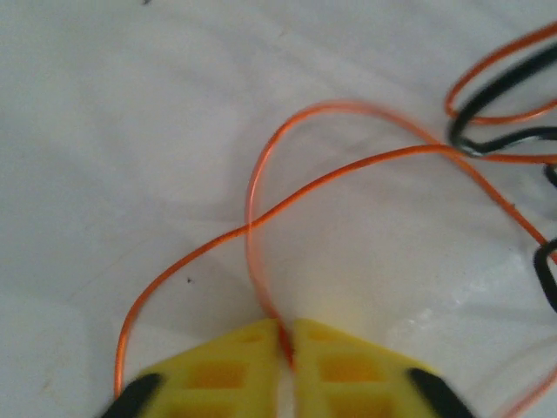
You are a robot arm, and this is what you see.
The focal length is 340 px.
estimated depth of the surface at x=392, y=263 (centimeters) = 9
the surface at x=402, y=144 depth estimate (centimeters) = 9
Euclidean distance the surface at x=401, y=240 to the surface at x=464, y=205 (centimeters) = 2
distance between the surface at x=225, y=97 and the surface at x=402, y=144 (centimeters) = 5
sensor-to-surface at x=225, y=97 distance (centimeters) = 9
estimated depth of the surface at x=218, y=144 (centimeters) = 9
